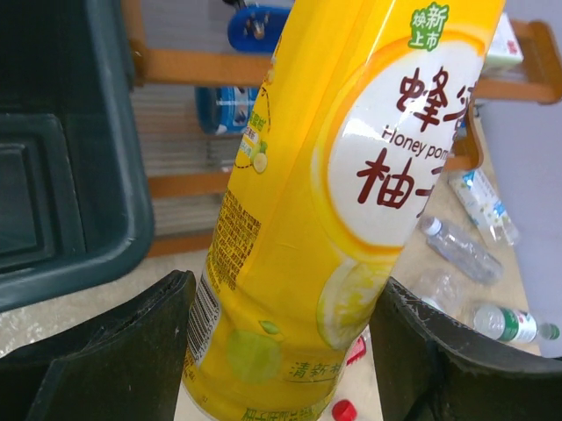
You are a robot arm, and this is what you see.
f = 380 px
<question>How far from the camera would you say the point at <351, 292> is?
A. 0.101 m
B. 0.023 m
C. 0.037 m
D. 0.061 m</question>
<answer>A.</answer>
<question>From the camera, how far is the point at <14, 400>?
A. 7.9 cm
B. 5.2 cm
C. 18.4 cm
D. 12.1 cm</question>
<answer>B.</answer>
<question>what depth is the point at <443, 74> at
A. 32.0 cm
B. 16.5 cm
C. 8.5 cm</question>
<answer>C.</answer>
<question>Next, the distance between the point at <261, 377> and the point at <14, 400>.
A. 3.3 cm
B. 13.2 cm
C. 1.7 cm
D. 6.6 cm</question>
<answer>D.</answer>
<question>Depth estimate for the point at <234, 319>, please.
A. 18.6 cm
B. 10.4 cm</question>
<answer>B.</answer>
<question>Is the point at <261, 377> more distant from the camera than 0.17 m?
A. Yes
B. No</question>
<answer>B.</answer>
